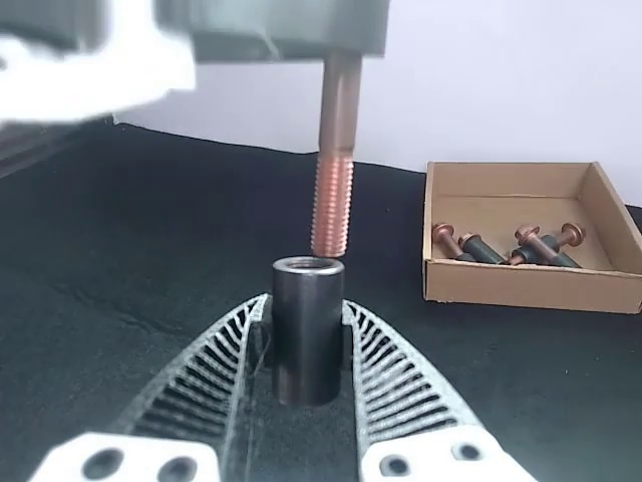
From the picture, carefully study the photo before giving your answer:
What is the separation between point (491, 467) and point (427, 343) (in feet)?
0.834

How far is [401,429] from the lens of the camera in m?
0.085

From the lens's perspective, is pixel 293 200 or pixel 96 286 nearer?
pixel 96 286

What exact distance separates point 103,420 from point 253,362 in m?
0.244

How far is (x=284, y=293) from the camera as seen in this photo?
0.119 metres

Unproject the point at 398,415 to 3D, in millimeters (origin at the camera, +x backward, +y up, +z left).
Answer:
(-88, -34, -13)

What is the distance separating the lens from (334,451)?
0.266 meters

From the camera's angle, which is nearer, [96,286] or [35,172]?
[96,286]

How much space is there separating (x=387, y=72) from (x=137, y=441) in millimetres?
442

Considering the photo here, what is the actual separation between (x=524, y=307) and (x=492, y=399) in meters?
0.086

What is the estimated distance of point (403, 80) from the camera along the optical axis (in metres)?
0.454

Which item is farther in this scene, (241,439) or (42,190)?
(42,190)

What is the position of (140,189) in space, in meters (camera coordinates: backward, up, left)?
(-0.535, 0.061, 0.225)

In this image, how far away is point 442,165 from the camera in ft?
1.425

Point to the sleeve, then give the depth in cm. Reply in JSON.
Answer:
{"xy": [308, 325], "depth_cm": 11.8}

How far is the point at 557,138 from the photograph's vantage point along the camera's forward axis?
1.371ft

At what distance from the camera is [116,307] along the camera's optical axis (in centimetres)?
38.0

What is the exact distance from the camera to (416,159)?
1.631ft
